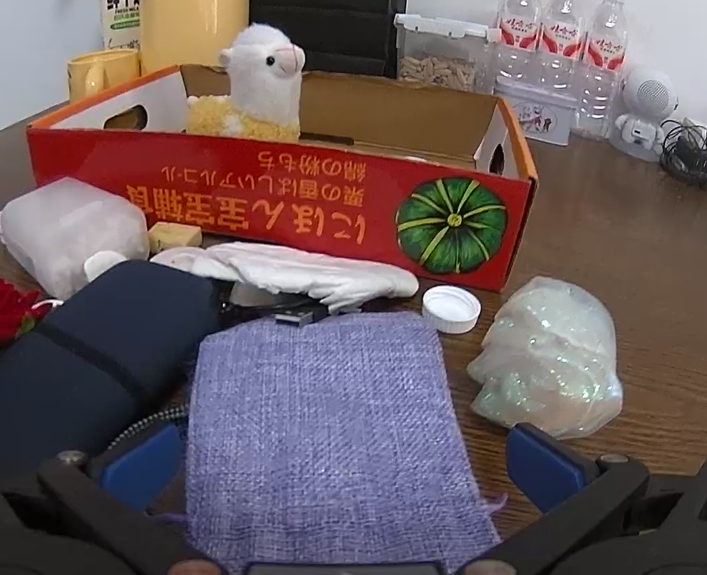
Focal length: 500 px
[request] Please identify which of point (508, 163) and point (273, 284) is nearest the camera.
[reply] Point (273, 284).
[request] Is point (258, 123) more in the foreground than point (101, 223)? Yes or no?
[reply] No.
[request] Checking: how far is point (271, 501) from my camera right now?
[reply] Roughly 0.138 m.
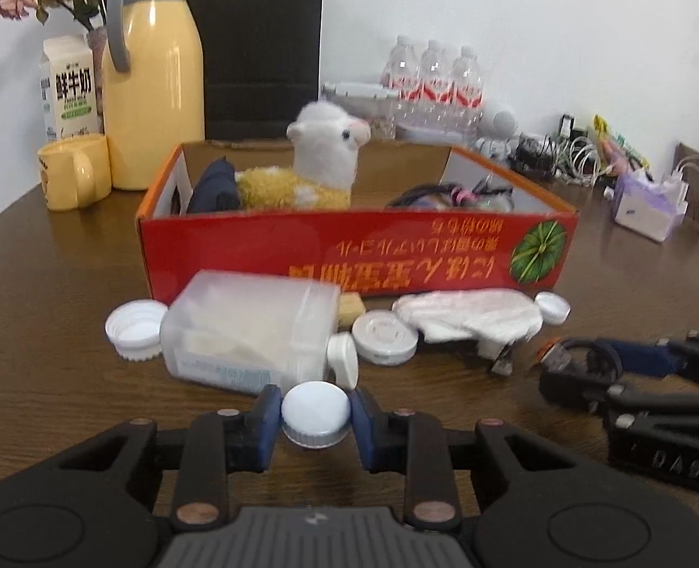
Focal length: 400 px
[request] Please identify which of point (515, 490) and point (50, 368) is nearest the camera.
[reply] Point (515, 490).
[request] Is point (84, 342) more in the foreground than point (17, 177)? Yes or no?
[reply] Yes.
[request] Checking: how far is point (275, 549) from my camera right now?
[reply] Roughly 0.049 m.
